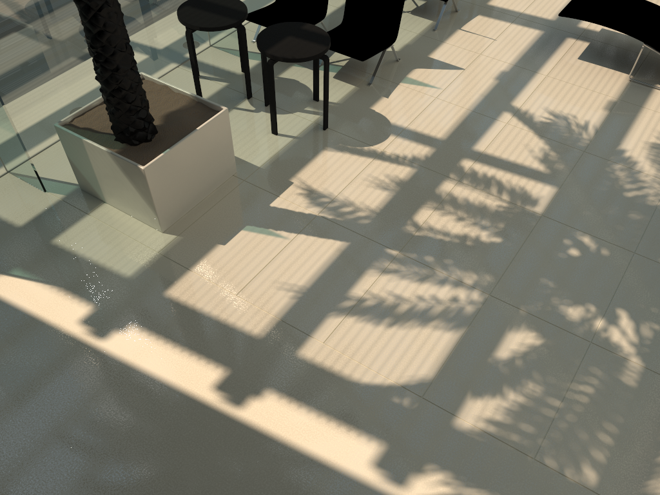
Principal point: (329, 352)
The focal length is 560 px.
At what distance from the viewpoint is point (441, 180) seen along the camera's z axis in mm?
5246

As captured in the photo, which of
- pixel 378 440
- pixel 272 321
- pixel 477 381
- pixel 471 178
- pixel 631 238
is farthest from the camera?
pixel 471 178

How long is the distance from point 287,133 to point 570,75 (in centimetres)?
338

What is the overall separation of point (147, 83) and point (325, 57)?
1.61 m

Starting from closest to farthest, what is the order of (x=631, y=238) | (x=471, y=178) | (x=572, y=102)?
(x=631, y=238) → (x=471, y=178) → (x=572, y=102)

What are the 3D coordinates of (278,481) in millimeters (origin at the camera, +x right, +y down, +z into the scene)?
(-320, 807, 3513)

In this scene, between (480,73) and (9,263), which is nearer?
(9,263)

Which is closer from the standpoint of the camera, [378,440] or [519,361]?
[378,440]

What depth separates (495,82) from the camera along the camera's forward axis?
6258 millimetres

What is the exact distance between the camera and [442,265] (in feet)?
15.1

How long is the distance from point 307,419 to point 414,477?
31.4 inches

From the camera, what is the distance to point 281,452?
143 inches

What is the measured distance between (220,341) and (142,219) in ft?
4.89

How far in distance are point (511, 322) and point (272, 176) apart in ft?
8.40

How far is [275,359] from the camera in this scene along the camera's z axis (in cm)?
404

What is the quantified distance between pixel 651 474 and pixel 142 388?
3400mm

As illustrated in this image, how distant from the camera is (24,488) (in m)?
3.45

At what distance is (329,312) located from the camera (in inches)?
169

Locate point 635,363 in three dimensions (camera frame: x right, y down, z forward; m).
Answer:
(2.23, 0.08, 4.09)

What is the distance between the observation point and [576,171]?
5.36 m

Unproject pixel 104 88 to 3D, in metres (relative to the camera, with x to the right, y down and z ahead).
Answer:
(-1.65, -1.93, 4.11)

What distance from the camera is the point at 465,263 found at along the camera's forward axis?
15.2 ft

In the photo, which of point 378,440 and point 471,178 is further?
point 471,178
